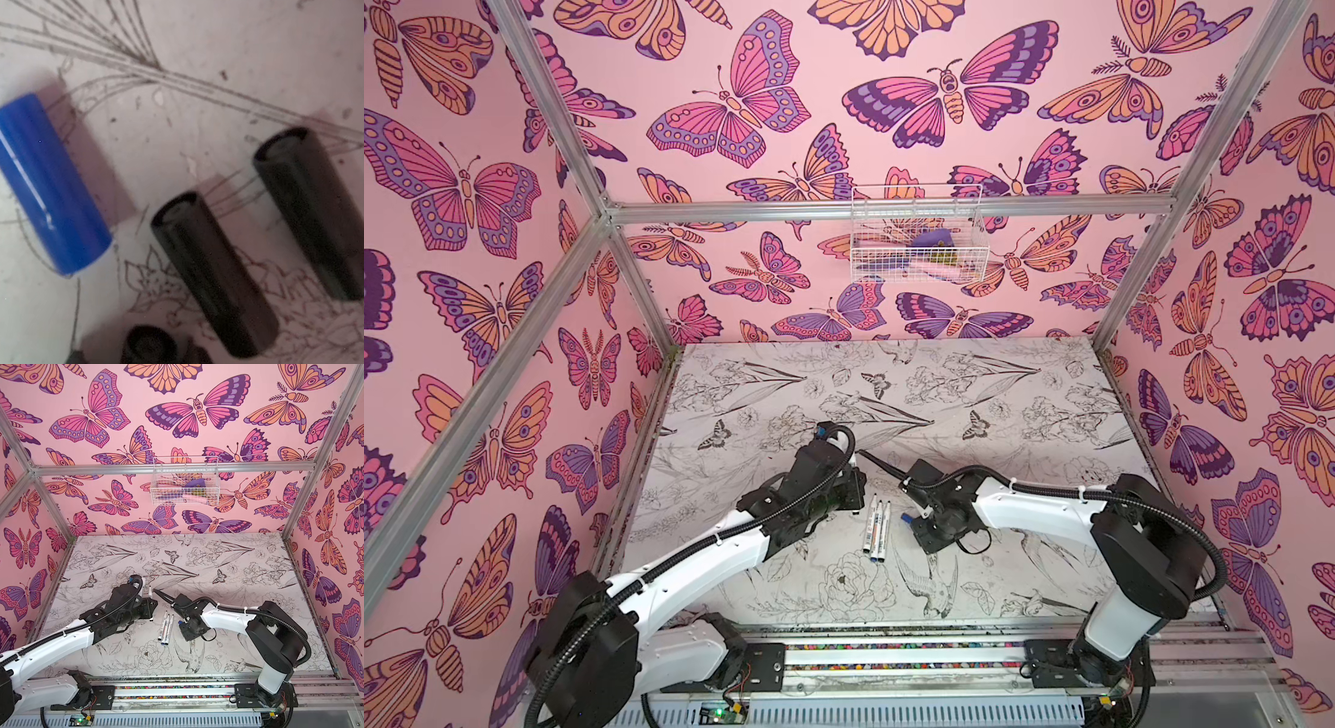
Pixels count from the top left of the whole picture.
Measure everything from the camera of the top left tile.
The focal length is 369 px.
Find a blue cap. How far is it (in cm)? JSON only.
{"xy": [44, 188], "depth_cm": 7.3}
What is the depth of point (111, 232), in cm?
8.7
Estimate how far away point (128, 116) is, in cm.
8.0
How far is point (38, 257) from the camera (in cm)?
8.9
